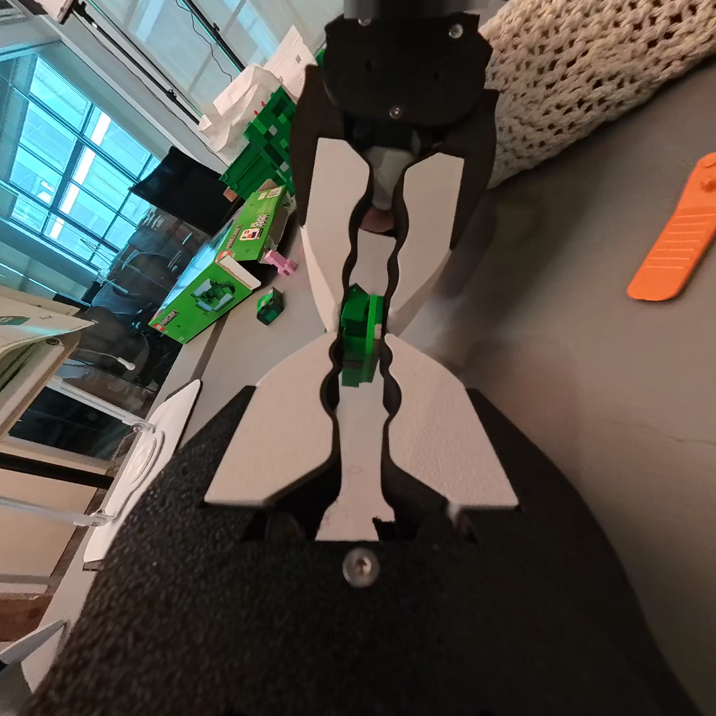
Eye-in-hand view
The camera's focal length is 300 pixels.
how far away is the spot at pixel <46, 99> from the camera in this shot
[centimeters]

Approximately 345.7 cm.

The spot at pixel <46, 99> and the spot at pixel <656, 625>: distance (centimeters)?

Best guess: 584.9 cm.

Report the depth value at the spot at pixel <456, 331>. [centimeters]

Roughly 18.6 cm.

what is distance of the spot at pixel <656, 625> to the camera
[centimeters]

8.5 cm from the camera.

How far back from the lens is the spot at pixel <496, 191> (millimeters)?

Approximately 230 mm.

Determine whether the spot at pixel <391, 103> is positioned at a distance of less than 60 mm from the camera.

no

